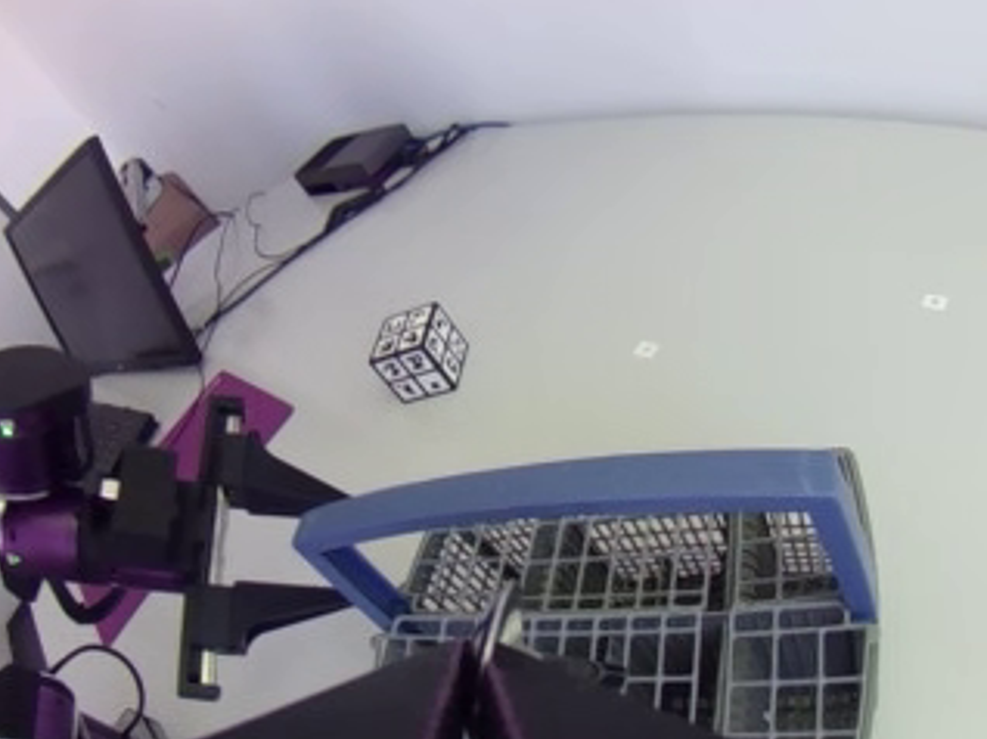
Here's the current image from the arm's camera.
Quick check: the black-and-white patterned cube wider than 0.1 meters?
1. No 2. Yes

1

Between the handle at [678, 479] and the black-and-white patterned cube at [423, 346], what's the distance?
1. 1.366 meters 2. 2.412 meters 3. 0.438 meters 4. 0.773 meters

3

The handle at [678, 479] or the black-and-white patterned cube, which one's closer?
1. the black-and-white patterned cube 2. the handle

2

